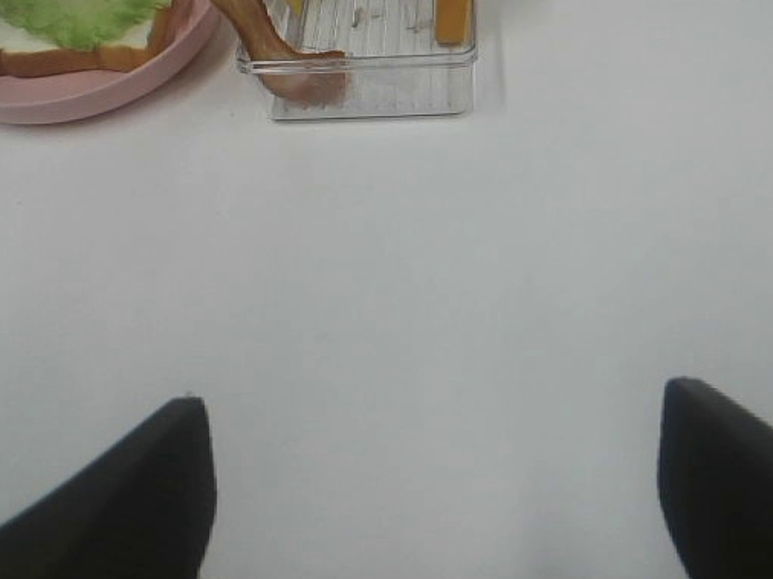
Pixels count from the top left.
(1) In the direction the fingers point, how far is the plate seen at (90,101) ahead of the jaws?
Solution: approx. 34.0 centimetres
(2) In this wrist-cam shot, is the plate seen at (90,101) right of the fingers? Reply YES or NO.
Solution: NO
